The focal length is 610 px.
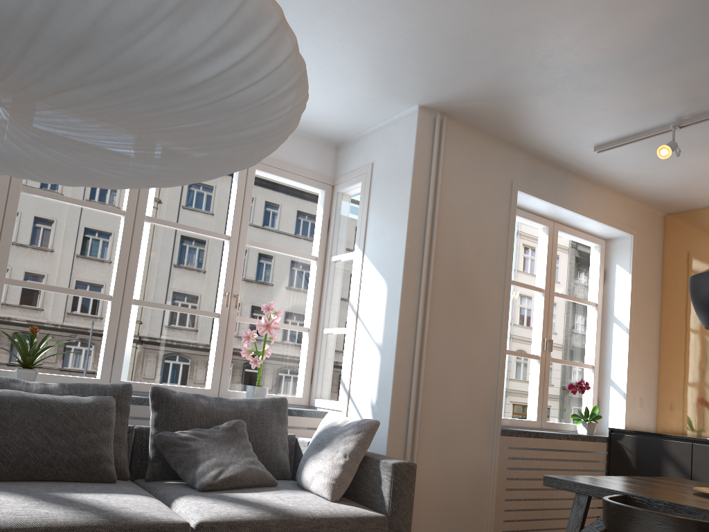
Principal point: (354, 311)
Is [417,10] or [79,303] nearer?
[417,10]

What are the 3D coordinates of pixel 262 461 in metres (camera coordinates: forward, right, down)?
(3.37, -0.50, 0.82)

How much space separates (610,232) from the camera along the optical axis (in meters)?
5.11

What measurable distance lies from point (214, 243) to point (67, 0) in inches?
2136

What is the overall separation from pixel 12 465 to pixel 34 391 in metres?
0.43

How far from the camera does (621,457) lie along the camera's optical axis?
466 centimetres

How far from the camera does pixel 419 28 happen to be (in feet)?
10.1

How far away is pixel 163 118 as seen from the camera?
1.24 m

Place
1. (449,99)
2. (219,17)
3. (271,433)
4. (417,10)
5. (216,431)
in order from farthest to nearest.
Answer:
(449,99), (271,433), (216,431), (417,10), (219,17)

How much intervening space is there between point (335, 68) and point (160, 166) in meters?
2.30

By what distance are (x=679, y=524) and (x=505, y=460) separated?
2188 mm

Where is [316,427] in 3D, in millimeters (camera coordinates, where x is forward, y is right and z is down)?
(4069, -251, 764)

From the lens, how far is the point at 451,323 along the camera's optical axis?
12.9 ft

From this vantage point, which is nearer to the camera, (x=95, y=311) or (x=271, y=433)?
(x=271, y=433)

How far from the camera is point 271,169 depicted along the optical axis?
4.33m

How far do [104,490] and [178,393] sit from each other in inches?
30.6

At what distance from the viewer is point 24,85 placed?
3.63 ft

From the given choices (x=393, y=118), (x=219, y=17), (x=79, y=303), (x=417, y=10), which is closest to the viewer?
(x=219, y=17)

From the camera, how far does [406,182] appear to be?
3.86 metres

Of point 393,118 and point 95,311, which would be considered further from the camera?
point 95,311

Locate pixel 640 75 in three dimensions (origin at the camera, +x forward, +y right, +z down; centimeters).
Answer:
(328, 153, -127)

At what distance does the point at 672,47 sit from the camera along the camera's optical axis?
3.01 m

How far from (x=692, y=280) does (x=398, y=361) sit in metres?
1.62
